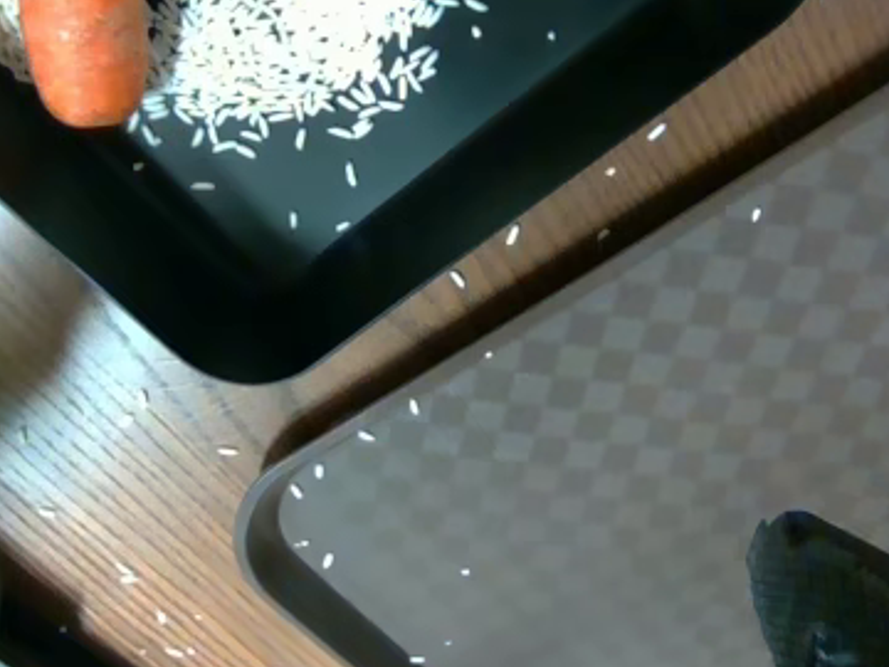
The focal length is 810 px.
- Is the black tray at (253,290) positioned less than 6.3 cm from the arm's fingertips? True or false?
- false
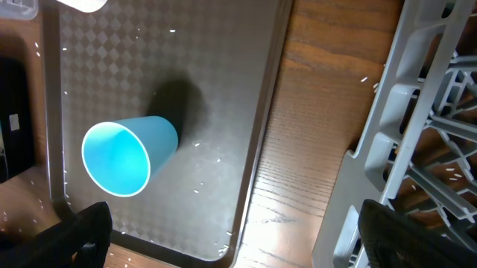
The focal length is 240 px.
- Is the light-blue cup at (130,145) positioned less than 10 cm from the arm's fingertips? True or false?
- false
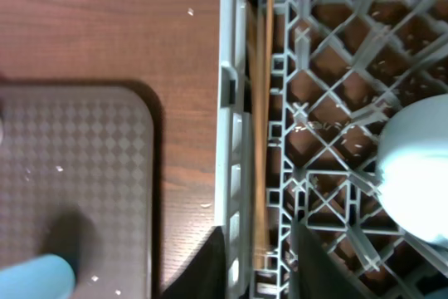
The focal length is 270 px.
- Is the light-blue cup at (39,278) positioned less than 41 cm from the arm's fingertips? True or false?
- true
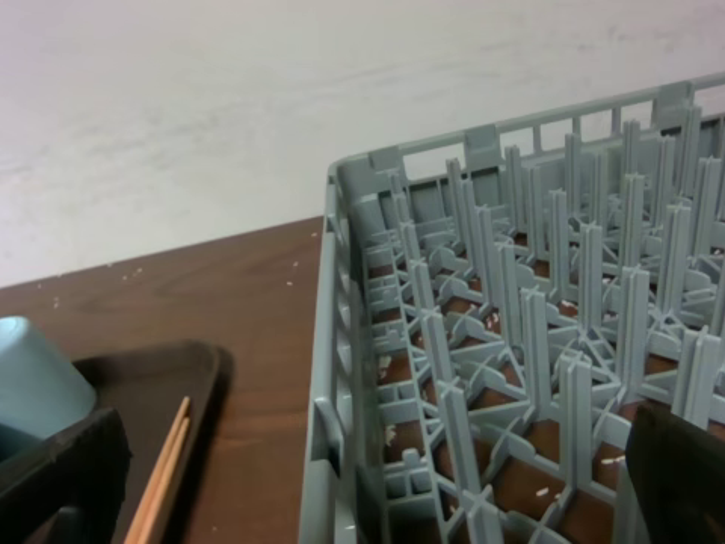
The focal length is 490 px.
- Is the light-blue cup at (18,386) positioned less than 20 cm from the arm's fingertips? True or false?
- false
